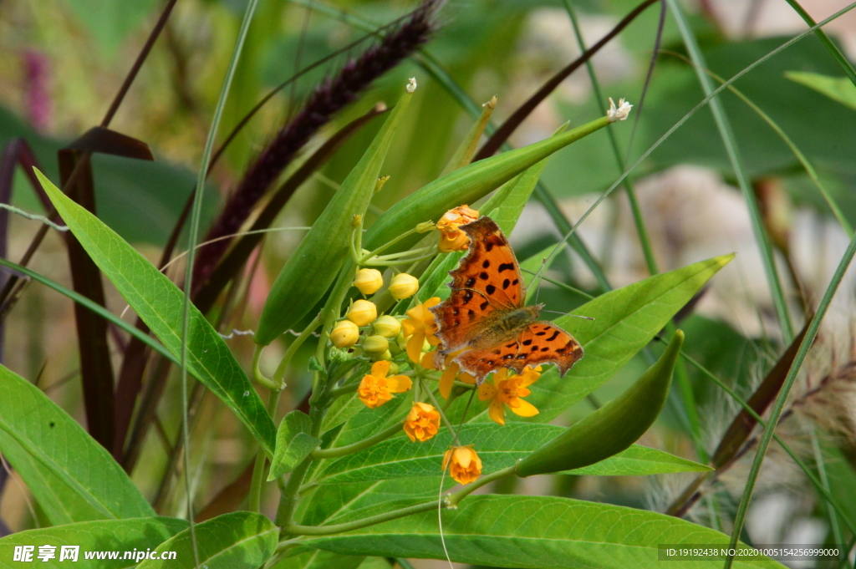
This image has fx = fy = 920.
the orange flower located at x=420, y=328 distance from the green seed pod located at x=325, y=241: 34 millimeters.
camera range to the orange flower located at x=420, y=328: 242 millimeters.
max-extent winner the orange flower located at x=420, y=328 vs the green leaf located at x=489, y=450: The green leaf.
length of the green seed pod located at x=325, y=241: 77 millimeters.
